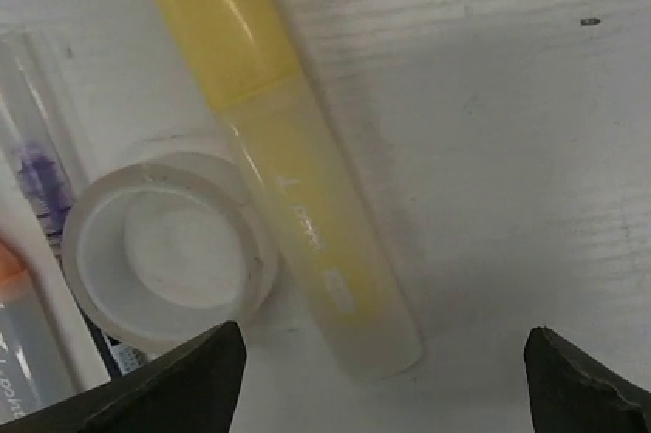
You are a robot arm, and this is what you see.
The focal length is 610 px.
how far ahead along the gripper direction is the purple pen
1.9 in
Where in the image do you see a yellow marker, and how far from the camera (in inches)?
x=285, y=143, 5.6 in
